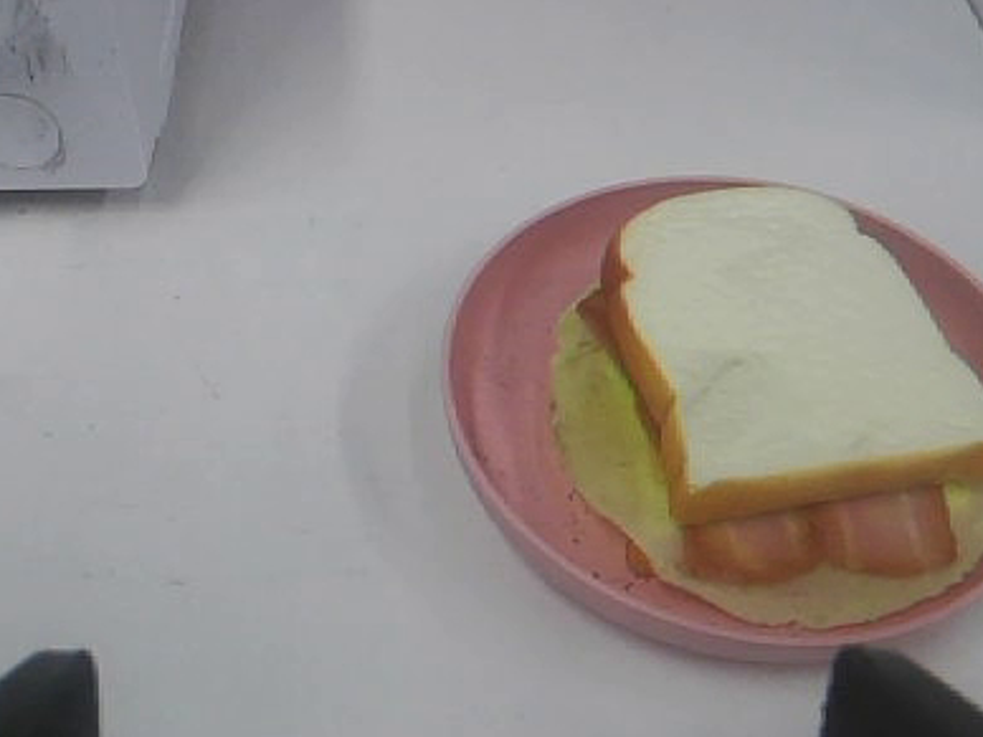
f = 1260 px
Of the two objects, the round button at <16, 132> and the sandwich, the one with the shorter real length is the round button.
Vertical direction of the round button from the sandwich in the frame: up
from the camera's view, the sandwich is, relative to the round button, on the right.
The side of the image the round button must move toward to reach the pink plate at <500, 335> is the right.
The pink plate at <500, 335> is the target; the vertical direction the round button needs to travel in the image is down.
